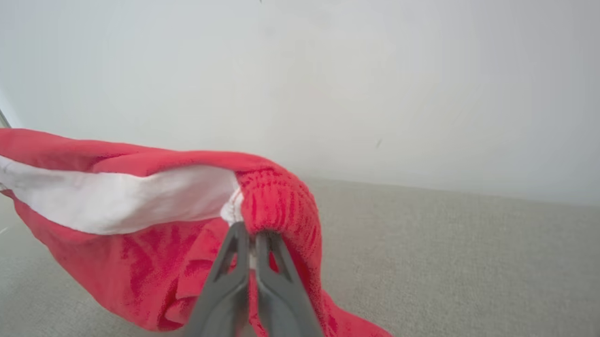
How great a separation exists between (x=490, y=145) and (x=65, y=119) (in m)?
1.00

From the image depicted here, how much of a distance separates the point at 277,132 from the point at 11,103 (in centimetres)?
85.6

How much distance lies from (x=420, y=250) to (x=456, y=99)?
271mm

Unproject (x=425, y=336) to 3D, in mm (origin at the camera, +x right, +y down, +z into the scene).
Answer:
(102, 135, 260)

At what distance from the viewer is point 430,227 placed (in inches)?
15.00

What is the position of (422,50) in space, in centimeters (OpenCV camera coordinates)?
(16.8, -16.1, 51.1)

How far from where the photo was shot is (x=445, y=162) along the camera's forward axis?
0.57 m

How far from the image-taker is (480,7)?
465 millimetres

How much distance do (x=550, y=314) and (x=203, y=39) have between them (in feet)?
2.05

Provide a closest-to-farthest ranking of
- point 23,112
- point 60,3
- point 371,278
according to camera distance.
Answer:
1. point 371,278
2. point 60,3
3. point 23,112

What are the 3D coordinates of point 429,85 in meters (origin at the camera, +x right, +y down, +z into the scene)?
(0.186, -0.118, 0.527)

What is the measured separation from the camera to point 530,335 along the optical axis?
0.25m

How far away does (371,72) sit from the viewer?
21.58 inches

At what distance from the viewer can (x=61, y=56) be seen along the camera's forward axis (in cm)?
77.6

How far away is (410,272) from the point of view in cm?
32.0

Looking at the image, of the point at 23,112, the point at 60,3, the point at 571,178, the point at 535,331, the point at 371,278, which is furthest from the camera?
the point at 23,112

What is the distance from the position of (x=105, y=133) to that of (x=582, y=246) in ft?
3.12

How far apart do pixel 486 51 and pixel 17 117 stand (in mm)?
1190

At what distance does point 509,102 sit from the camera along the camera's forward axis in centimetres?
49.9

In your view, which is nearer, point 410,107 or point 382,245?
point 382,245

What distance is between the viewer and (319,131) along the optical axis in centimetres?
62.4

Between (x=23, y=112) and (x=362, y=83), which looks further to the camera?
(x=23, y=112)
